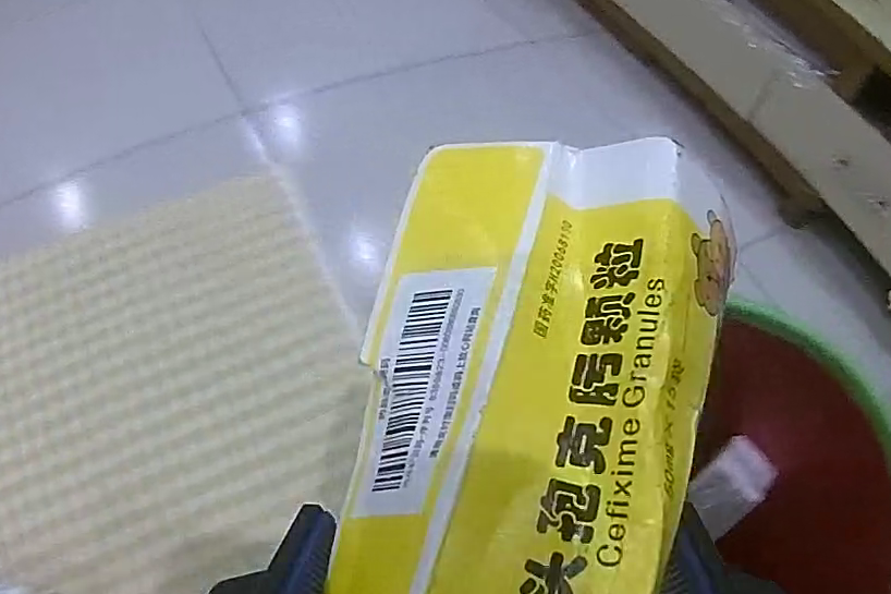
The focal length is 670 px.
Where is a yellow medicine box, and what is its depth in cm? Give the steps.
Pixel: (541, 450)
Edges: (362, 433), (686, 498)
Apparent size = sqrt((686 - 362)**2 + (498 - 433)**2) = 330 px
Physical size ~ 5.0 cm
Distance from the camera = focal length * physical size / apparent size = 670 * 5.0 / 330 = 10.2 cm
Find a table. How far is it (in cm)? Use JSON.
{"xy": [83, 385], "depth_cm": 28.0}
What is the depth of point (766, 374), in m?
0.371
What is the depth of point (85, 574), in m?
0.238
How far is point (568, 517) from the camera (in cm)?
9.2
